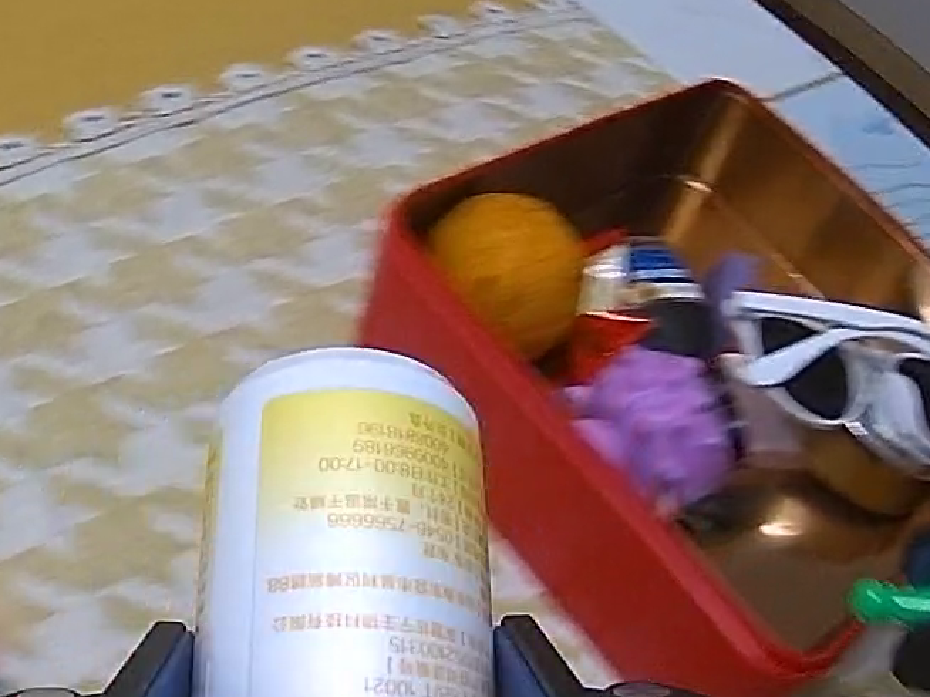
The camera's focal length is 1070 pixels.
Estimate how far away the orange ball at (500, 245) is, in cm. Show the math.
Real span ≈ 5.3 cm
Endpoints: (458, 201), (574, 323)
Span in pixels = √((574 − 458)² + (323 − 201)²) = 168 px
Depth = focal length × real span / span in pixels = 1070 × 5.3 / 168 = 33.8 cm
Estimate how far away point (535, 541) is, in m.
0.31
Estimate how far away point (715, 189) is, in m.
0.43
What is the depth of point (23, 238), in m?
0.37
